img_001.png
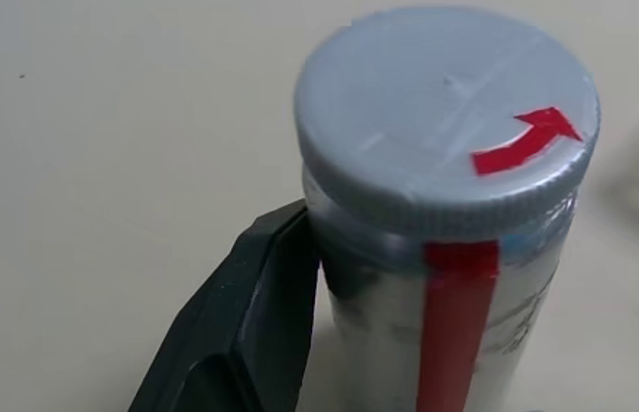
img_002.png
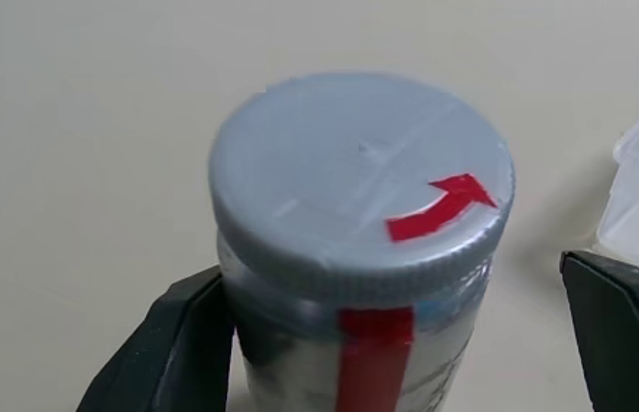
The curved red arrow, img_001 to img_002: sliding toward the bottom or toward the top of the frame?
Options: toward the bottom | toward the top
toward the bottom
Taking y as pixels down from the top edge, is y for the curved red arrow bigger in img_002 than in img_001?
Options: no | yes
yes
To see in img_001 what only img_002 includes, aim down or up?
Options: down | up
up
